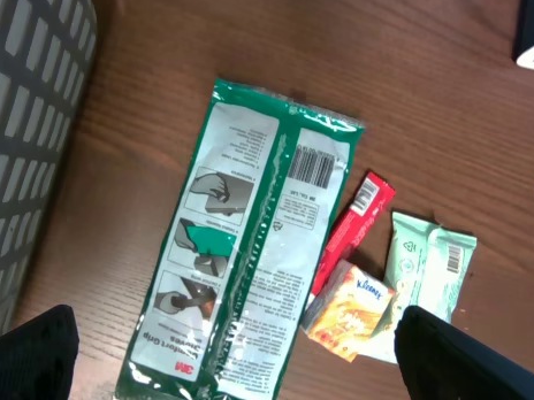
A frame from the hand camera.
Suppose the image is rotated so its left edge becomes the top edge. Would the barcode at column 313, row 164 be below or above the green packet at column 211, row 346? Answer in JSON. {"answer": "below"}
If someone viewed this photo upside down, would the green packet at column 211, row 346 look higher than the barcode to them? Answer in JSON. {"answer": "yes"}
If we keep only the pixel columns to the left of the green packet at column 211, row 346's center, is the barcode's center kept? Answer in JSON. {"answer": "no"}
